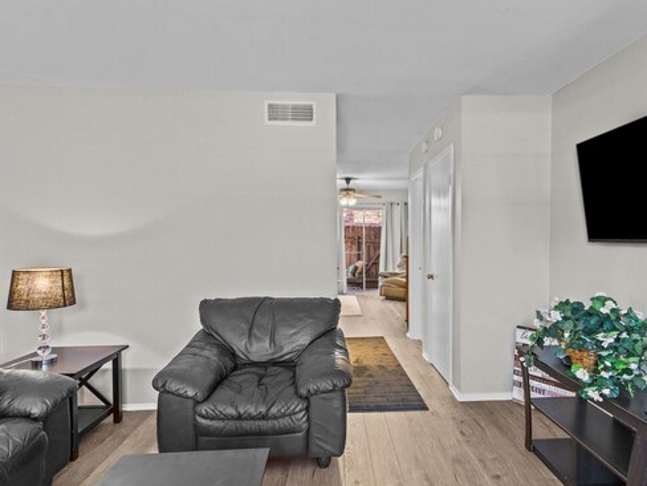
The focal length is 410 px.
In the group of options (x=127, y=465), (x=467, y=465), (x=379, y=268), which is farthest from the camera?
(x=379, y=268)

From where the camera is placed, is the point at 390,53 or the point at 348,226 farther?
the point at 348,226

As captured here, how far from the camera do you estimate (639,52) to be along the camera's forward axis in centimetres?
222

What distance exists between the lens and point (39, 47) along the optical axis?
2571 mm

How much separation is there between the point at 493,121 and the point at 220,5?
2.22 meters

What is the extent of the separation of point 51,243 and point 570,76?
4064mm

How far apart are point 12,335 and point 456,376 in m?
3.52

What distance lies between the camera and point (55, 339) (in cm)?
331

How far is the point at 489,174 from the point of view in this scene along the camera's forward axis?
321cm

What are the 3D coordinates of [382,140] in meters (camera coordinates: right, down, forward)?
(0.71, -1.21, 4.75)

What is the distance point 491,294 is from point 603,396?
1.47m

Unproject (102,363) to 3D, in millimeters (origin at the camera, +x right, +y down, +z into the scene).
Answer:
(-1451, 796, 2820)

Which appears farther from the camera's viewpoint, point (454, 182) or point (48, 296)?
point (454, 182)

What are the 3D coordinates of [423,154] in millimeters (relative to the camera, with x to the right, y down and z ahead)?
(1147, -1001, 4536)

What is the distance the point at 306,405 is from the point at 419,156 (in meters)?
3.38

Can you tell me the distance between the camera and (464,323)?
326 cm

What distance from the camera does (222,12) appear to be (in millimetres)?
2104

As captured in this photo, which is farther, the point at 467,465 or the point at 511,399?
the point at 511,399

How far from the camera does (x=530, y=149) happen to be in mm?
3206

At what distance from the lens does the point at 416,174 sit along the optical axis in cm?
485

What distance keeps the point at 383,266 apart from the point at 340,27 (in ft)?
26.0

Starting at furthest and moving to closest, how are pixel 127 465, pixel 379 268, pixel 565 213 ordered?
pixel 379 268
pixel 565 213
pixel 127 465

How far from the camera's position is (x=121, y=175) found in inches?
129
